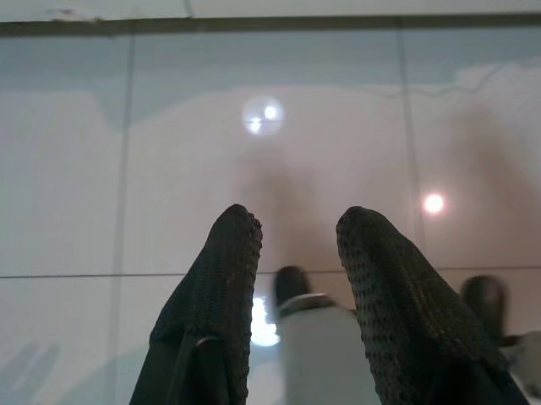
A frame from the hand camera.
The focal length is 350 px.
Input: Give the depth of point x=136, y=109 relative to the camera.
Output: 70.1 centimeters.
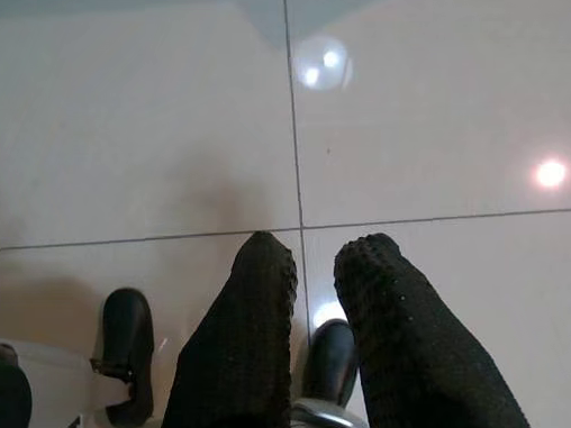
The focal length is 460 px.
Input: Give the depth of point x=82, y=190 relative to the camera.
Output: 69.4 centimeters.
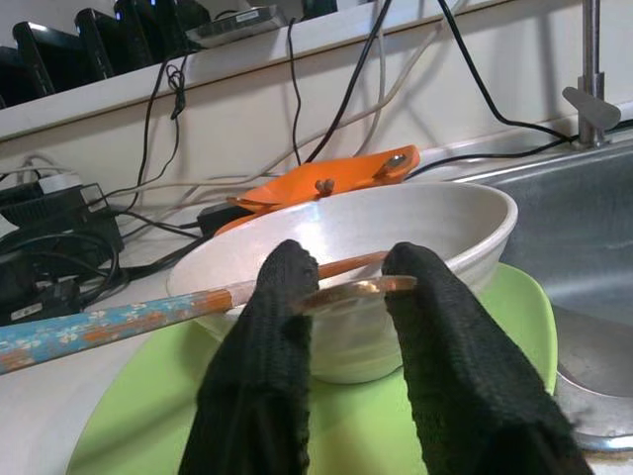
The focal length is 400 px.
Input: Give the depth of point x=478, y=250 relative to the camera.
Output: 13.0 centimeters.
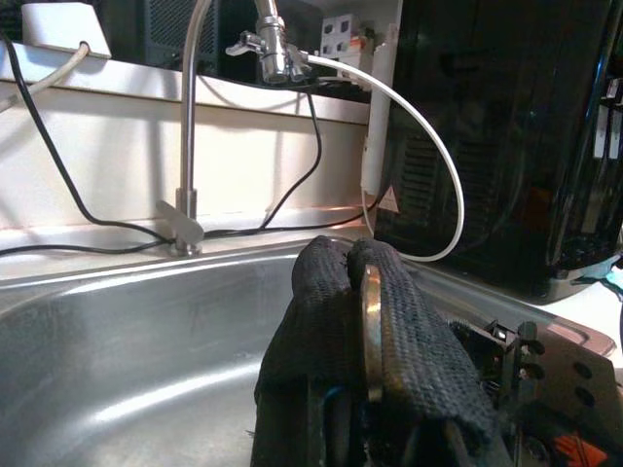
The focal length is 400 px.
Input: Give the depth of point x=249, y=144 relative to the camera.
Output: 61.1 centimeters.
